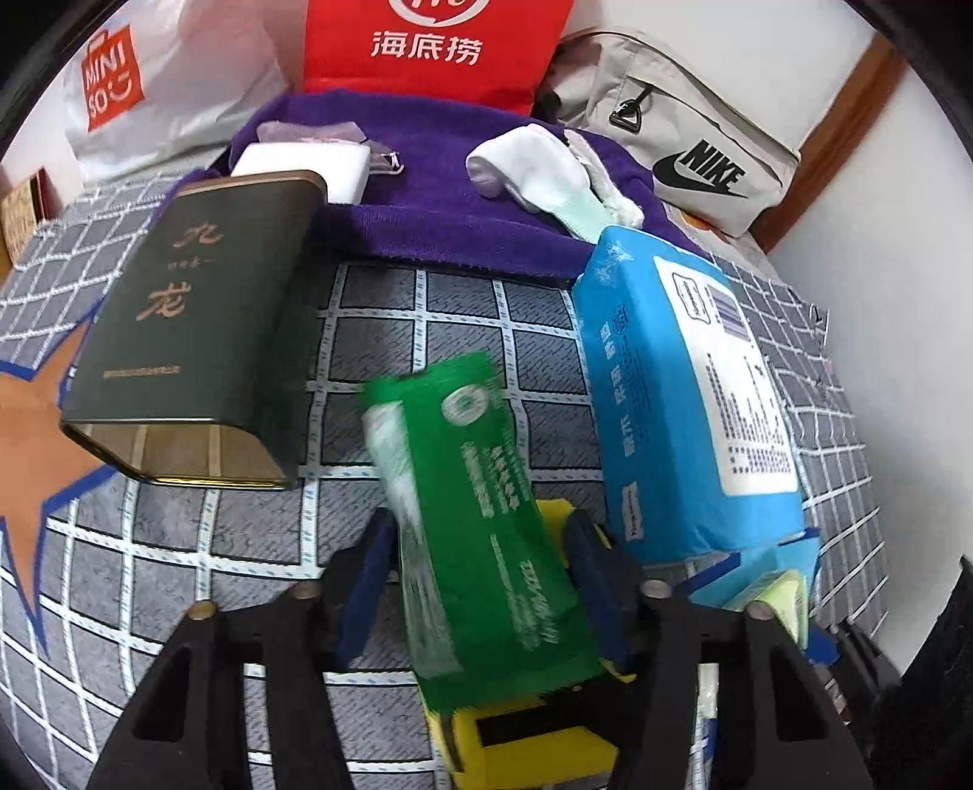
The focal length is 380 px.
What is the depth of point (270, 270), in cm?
9.5
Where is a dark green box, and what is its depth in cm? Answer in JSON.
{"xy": [200, 347], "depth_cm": 7.7}
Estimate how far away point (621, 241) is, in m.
0.154
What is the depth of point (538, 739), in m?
0.090
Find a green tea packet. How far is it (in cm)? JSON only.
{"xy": [494, 615], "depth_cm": 9.8}
